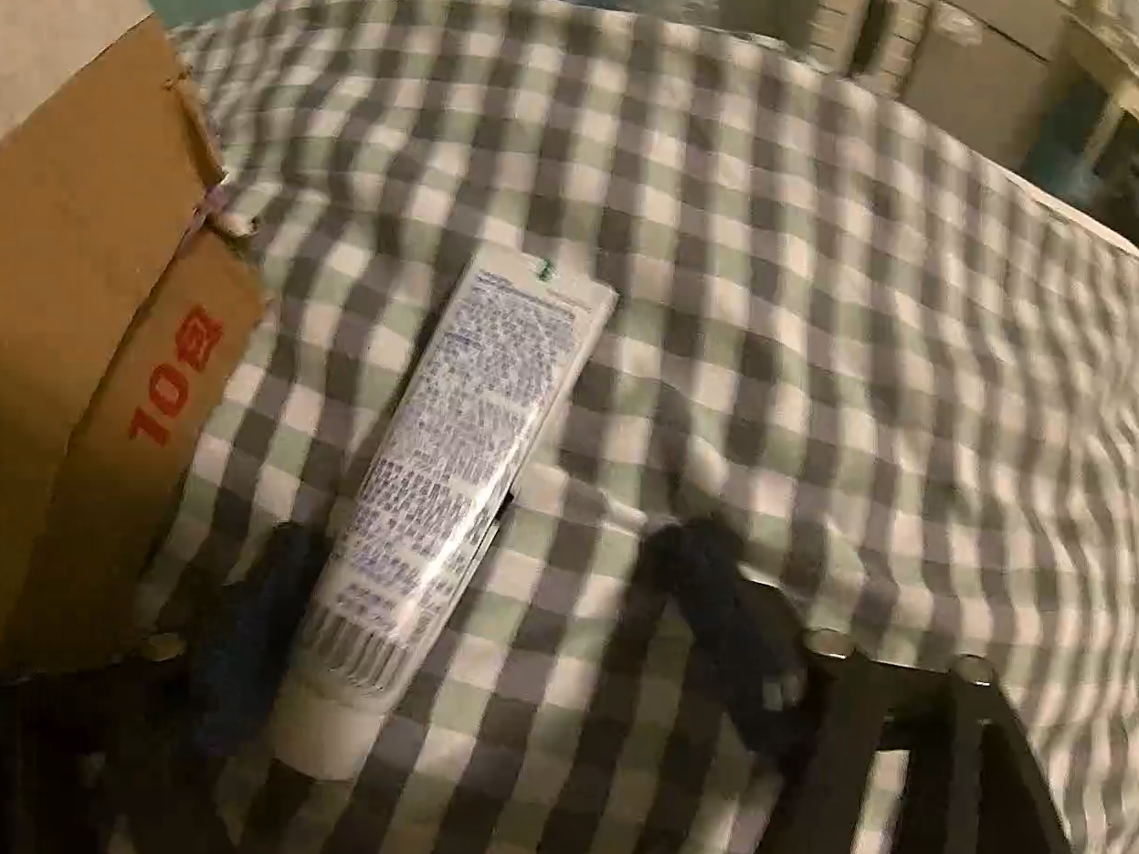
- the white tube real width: 2.6 cm
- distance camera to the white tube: 11.3 cm
